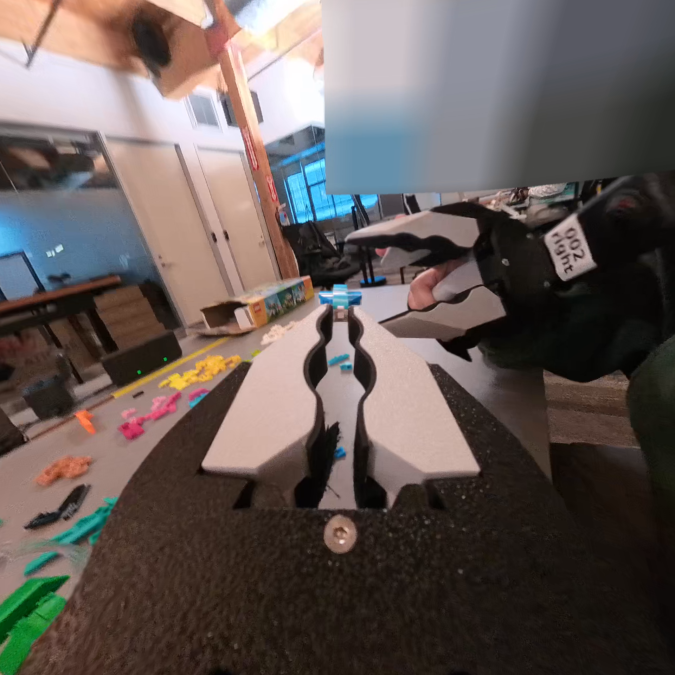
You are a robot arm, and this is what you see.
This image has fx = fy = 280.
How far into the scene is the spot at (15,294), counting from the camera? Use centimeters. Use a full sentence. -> Looking through the camera, the spot at (15,294) is about 182.4cm away.
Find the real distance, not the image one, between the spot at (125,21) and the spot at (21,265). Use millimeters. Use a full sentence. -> The actual distance between the spot at (125,21) and the spot at (21,265) is close to 3396mm.
